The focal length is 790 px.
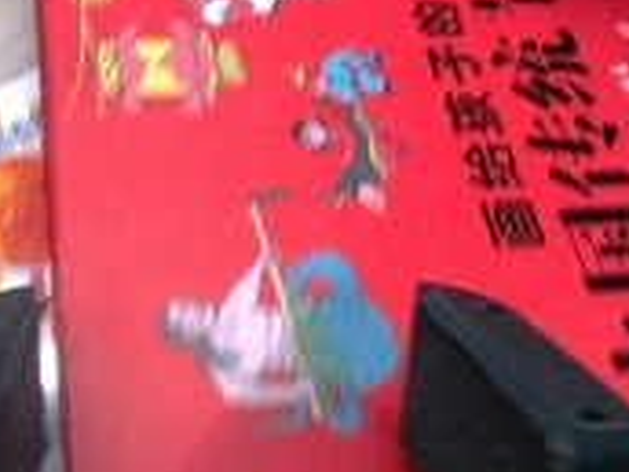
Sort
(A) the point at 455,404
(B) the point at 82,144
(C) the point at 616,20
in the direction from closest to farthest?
(A) the point at 455,404, (B) the point at 82,144, (C) the point at 616,20

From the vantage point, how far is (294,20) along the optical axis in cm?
14.3

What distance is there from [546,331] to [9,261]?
80mm

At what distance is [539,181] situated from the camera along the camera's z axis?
13.0cm

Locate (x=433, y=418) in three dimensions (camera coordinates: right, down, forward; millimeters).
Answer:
(13, 20, 89)

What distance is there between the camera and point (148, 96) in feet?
0.397

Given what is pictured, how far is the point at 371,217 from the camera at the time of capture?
116mm

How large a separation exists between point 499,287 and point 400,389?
22 millimetres

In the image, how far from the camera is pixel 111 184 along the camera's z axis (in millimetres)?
108

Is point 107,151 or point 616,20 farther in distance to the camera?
point 616,20

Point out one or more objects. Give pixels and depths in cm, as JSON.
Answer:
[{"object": "red picture book", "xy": [506, 170], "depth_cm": 13.0}]

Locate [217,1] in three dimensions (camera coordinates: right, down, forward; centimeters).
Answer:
(-1.7, -4.1, 14.1)

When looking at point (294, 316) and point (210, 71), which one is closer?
point (294, 316)

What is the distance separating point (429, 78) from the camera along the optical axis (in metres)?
0.141

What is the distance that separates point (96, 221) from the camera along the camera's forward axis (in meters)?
0.103

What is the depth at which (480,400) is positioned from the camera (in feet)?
0.265

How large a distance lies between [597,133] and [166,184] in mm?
73
